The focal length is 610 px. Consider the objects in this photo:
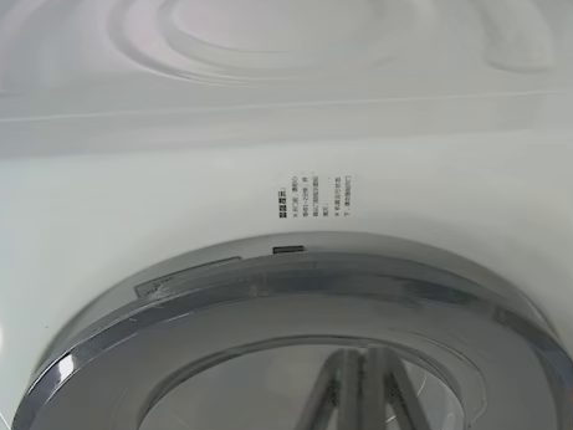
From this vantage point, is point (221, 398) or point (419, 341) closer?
point (419, 341)

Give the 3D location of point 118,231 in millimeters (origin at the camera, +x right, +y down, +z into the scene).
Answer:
(-107, 12, 412)

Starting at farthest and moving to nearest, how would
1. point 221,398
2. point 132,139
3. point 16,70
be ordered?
point 221,398
point 16,70
point 132,139

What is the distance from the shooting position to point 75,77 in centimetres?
45.1

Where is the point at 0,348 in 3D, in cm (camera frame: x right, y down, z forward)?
(-20.9, 9.9, 46.9)

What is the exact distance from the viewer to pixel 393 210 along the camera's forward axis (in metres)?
0.408

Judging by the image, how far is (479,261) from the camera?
0.435 m

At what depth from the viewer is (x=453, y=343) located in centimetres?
44.4

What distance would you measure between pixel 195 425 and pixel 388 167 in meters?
0.326

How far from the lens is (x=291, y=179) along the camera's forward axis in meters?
0.392

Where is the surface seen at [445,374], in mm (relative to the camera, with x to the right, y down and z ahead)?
(129, 130, 479)

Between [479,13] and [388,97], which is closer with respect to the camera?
[388,97]

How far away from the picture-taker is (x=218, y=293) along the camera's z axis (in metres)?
0.397

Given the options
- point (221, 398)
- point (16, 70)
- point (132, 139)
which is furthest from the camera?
point (221, 398)

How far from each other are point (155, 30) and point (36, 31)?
9.4 cm

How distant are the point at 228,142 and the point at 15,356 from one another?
0.793 feet

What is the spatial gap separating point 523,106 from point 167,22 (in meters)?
0.299

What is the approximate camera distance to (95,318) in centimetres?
42.9

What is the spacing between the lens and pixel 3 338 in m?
0.463

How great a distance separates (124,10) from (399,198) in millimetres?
311

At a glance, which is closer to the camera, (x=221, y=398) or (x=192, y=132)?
(x=192, y=132)

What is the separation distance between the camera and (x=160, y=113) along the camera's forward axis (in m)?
0.404

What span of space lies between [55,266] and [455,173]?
0.271 meters
